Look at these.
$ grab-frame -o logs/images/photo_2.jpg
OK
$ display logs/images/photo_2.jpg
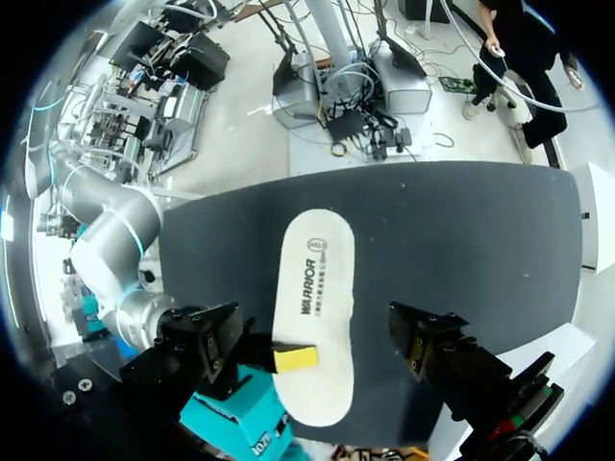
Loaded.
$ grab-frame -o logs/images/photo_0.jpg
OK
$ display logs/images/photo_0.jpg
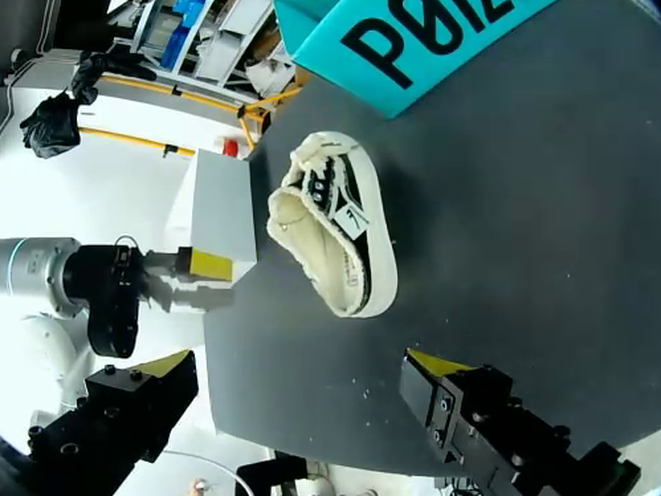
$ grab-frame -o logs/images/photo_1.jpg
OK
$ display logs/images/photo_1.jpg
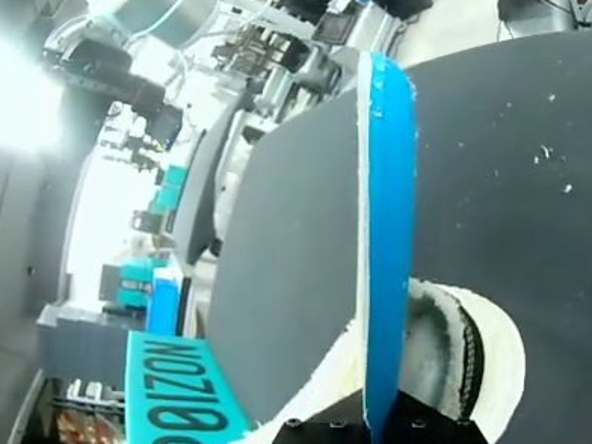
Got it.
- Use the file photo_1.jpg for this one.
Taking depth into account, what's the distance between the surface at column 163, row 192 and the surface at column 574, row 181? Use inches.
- 111.8 inches
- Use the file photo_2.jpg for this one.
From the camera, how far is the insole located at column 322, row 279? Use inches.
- 6.8 inches
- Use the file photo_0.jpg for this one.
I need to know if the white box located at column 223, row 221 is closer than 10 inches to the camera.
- no
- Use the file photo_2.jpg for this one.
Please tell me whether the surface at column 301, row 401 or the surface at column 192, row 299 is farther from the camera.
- the surface at column 192, row 299
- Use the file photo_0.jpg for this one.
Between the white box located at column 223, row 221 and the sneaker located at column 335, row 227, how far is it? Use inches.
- 13.9 inches
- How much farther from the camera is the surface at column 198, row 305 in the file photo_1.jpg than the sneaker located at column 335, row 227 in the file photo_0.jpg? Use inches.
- 43.9 inches
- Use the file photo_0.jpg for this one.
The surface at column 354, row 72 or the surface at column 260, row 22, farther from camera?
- the surface at column 260, row 22
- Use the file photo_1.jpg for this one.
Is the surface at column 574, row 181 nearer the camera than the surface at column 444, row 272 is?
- yes
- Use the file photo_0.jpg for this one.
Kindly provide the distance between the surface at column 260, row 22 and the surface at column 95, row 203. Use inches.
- 66.5 inches
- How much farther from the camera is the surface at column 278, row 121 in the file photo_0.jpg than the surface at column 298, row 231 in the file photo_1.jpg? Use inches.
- 10.1 inches
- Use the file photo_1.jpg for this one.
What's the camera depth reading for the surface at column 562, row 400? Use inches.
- 3.2 inches
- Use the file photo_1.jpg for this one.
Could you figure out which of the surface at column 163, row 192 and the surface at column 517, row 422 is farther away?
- the surface at column 163, row 192
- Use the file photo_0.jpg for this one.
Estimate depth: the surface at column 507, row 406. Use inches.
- 2.2 inches
